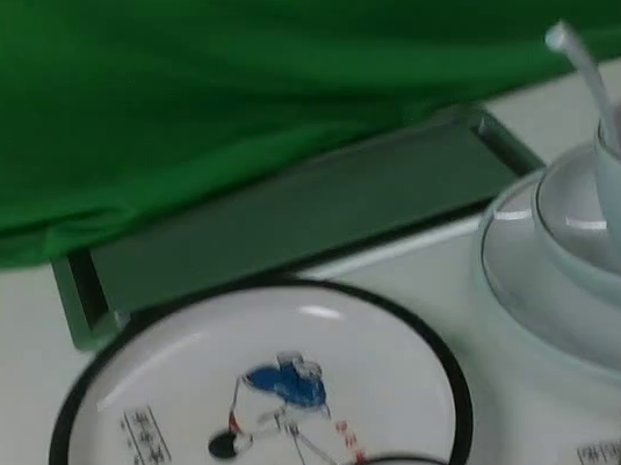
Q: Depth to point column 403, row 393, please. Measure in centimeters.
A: 49 cm.
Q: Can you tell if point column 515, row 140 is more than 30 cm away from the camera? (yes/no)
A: yes
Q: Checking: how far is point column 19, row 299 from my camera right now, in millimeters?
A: Point column 19, row 299 sits about 584 mm away.
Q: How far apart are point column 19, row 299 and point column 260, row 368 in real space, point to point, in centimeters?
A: They're about 16 cm apart.
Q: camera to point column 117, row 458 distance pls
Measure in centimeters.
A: Estimated at 47 cm.
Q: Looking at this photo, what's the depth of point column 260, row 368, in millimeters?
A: Maybe 511 mm.
